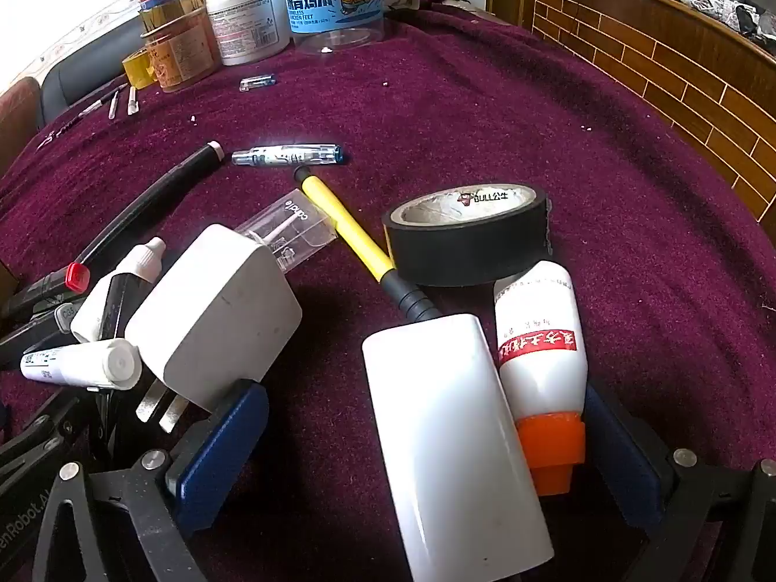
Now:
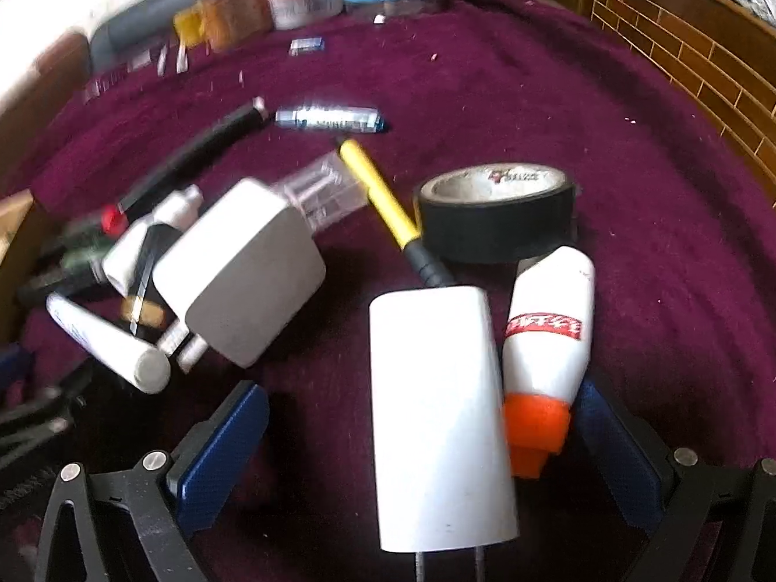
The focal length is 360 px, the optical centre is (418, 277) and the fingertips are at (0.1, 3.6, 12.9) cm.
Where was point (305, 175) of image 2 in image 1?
[269, 214]
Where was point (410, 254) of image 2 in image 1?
[387, 286]
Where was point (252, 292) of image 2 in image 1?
[231, 341]
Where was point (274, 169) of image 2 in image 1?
[236, 210]
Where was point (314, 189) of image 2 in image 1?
[280, 227]
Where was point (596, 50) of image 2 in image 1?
[544, 62]
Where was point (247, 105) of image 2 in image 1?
[204, 147]
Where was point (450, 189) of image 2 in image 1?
[418, 215]
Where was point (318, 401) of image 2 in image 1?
[312, 449]
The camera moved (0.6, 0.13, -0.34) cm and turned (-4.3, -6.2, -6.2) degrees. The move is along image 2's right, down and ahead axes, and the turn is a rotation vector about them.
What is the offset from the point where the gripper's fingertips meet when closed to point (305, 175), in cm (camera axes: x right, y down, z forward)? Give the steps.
Same point in image 1: (269, 214)
Lens distortion: too large to triangulate
Depth ≈ 15.8 cm
Right of the camera ≈ -5.3 cm
Down from the camera ≈ -4.8 cm
From the fingertips = (right, down, depth) − fingertips = (-5.3, -4.8, 15.8) − (0.1, 3.6, 12.9) = (-5.4, -8.4, 2.9) cm
Between the fingers? no
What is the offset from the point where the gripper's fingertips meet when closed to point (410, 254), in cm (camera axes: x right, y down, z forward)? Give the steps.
Same point in image 1: (387, 286)
Lens distortion: small
With the camera's turn undone = (387, 286) rotated by (4.3, 6.2, 6.2) degrees = (427, 258)
Parallax in x = 427 − 410 = 17 px
Pixels from centre = 427 − 418 = 9 px
Depth = (focal length × move right − pixels from centre × move ahead) / parallax = (360 × 0.6 − 9 × (-0.34)) / 17 = (216 − (-3.06)) / 17 = 219.06 / 17 = 12.9 cm
Right of the camera = (x − centre x) × depth / focal length = (410 − 418) × 12.9 / 360 = -0.3 cm
Down from the camera = (y − centre y) × depth / focal length = (254 − 277) × 12.9 / 360 = -0.8 cm
From the fingertips = (right, down, depth) − fingertips = (-0.3, -0.8, 12.9) − (0.1, 3.6, 12.9) = (-0.4, -4.4, 0.0) cm
Between the fingers? no
